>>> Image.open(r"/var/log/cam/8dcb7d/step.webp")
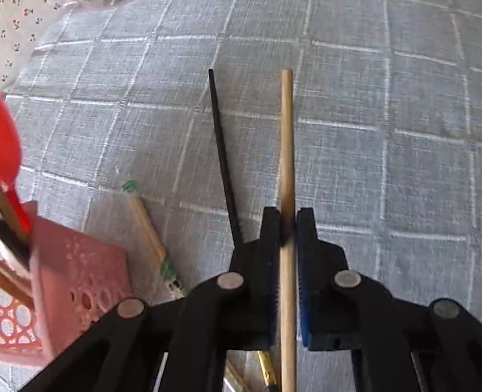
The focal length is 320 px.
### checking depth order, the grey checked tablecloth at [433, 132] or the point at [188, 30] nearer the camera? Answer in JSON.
{"result": "grey checked tablecloth at [433, 132]"}

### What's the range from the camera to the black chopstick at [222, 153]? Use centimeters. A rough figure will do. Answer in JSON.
{"result_cm": 22}

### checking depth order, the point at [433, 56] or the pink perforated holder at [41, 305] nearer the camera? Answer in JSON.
{"result": "pink perforated holder at [41, 305]"}

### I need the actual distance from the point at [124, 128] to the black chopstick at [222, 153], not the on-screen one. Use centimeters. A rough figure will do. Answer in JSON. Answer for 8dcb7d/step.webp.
{"result_cm": 9}

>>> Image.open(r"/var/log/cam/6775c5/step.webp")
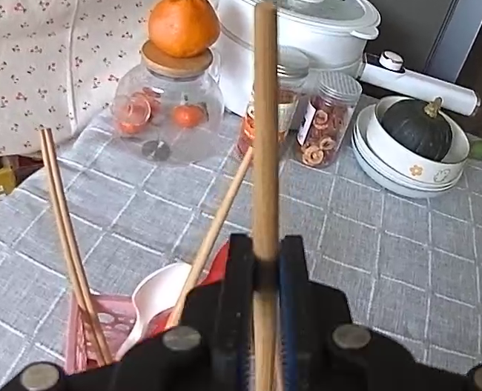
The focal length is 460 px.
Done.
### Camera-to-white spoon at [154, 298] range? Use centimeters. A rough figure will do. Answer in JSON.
{"result_cm": 31}

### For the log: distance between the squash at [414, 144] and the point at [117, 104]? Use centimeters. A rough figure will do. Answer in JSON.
{"result_cm": 37}

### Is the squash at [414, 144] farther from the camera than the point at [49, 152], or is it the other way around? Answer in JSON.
{"result": "squash at [414, 144]"}

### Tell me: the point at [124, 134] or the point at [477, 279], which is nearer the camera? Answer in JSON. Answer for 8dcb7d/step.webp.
{"result": "point at [477, 279]"}

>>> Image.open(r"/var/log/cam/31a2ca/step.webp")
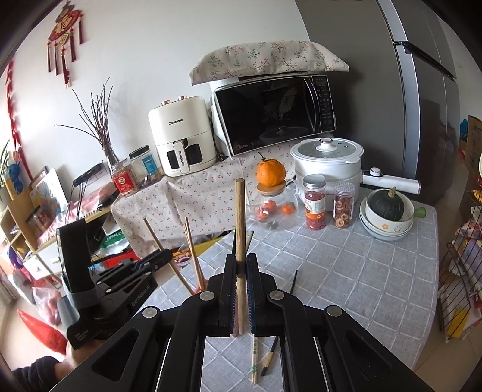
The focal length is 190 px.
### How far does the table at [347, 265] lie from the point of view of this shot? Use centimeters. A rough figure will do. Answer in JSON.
{"result_cm": 37}

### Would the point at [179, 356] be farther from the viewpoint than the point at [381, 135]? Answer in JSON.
{"result": false}

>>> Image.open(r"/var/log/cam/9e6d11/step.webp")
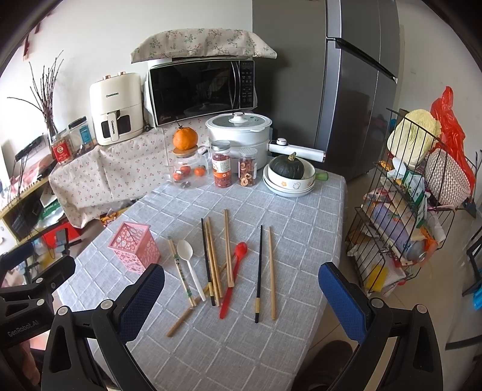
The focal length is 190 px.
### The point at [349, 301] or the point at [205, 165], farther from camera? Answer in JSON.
{"result": "point at [205, 165]"}

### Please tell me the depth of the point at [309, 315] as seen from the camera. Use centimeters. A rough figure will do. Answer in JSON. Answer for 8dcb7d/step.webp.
{"result_cm": 8}

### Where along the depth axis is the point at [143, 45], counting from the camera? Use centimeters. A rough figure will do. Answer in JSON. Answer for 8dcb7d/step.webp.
{"result_cm": 26}

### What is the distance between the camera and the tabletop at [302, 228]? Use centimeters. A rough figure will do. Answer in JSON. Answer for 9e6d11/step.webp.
{"result_cm": 47}

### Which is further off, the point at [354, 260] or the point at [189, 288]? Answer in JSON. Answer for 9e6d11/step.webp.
{"result": "point at [354, 260]"}

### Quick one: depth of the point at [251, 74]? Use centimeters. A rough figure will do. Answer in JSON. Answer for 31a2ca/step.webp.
{"result_cm": 47}

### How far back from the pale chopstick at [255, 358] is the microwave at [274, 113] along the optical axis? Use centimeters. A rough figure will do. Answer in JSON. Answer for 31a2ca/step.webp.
{"result_cm": 33}

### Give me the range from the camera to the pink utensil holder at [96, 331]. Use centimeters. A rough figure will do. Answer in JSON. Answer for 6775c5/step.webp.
{"result_cm": 29}

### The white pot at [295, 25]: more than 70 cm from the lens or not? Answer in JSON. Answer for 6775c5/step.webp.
{"result": false}

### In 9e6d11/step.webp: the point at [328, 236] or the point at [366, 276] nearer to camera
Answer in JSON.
{"result": "point at [328, 236]"}

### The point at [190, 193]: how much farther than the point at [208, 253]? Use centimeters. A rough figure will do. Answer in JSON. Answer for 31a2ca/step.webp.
{"result_cm": 19}

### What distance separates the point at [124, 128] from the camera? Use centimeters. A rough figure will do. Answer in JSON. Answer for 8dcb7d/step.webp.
{"result_cm": 24}

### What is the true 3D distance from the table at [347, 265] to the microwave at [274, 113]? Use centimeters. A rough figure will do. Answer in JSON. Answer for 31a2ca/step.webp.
{"result_cm": 54}

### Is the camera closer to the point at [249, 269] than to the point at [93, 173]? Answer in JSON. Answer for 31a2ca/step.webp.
{"result": true}

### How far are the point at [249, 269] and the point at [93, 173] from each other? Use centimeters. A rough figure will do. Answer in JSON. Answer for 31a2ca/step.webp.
{"result_cm": 111}

